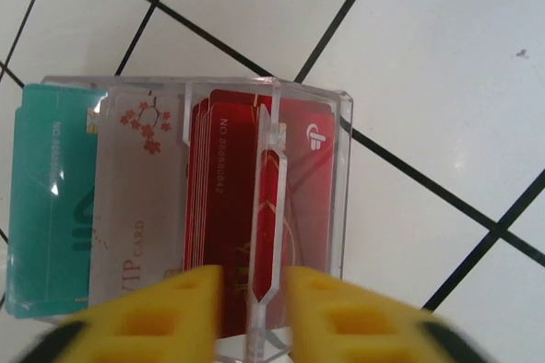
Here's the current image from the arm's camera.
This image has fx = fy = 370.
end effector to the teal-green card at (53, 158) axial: 59 mm
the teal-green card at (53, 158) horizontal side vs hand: left
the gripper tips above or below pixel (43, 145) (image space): below
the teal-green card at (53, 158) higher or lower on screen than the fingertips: higher
